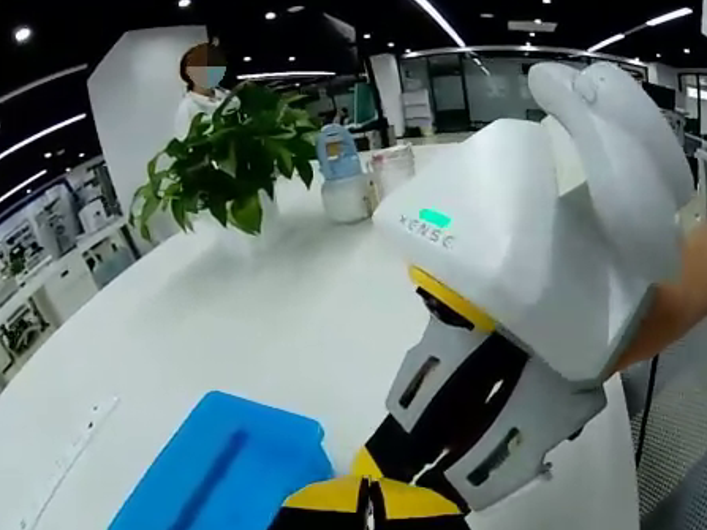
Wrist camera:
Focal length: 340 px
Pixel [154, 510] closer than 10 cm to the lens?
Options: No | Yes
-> No
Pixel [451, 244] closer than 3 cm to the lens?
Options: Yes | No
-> No
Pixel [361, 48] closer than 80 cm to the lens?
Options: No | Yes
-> No
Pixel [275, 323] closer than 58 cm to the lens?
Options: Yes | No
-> Yes
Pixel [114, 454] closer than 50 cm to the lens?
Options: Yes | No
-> Yes
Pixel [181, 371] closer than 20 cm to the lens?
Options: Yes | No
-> No
